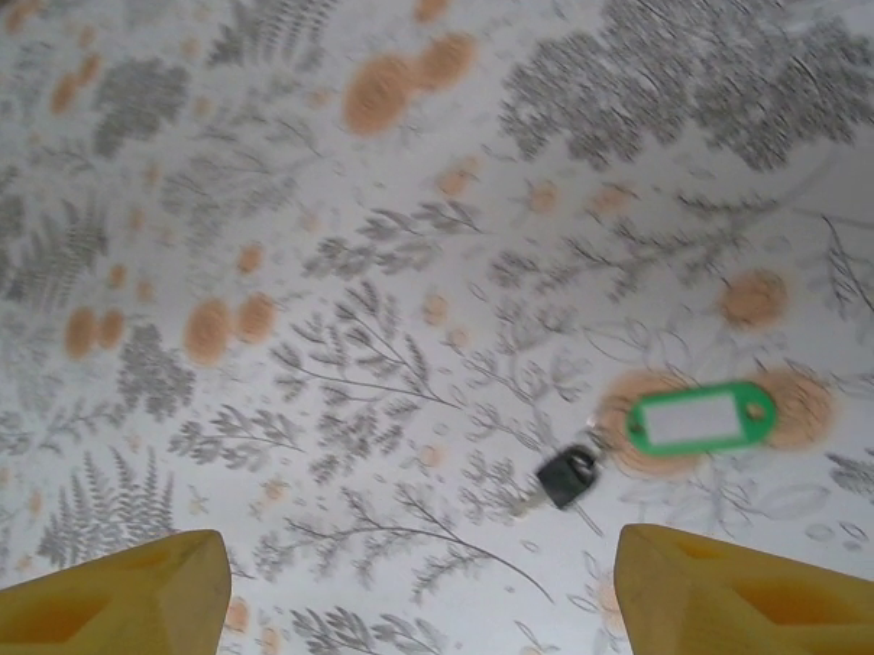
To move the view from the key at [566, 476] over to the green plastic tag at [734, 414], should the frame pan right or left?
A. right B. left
A.
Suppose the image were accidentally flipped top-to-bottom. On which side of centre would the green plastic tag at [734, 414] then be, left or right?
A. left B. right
B.
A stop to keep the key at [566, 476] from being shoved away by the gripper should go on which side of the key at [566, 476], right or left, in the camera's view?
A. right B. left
A.
